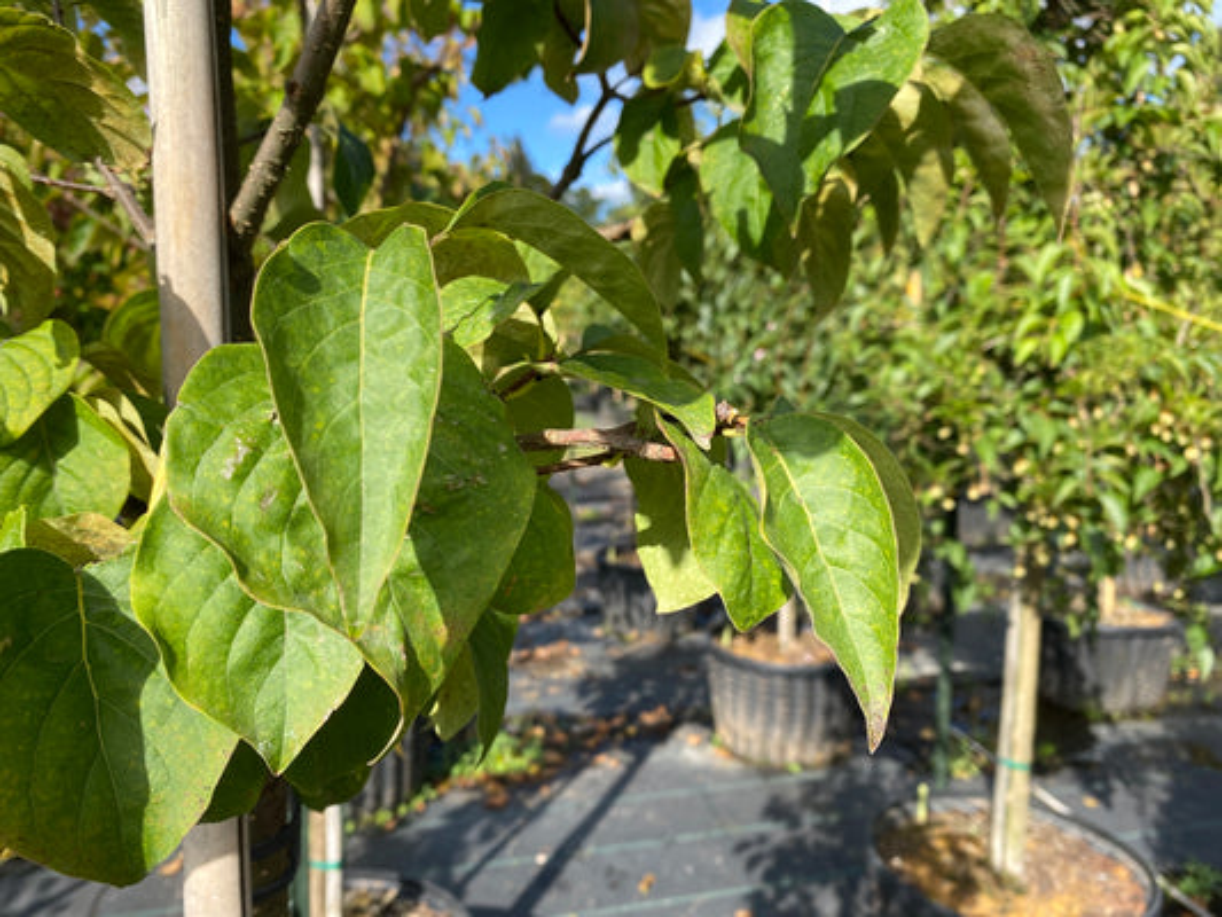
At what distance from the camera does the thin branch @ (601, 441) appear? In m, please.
0.373 metres or so.
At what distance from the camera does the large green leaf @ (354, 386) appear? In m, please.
0.319 metres or so.
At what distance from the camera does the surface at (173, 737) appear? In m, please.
0.348 metres or so.
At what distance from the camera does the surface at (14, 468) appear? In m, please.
0.388 metres or so.
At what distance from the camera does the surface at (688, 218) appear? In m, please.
0.492 metres or so.
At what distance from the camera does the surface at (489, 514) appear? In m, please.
0.339 metres or so.
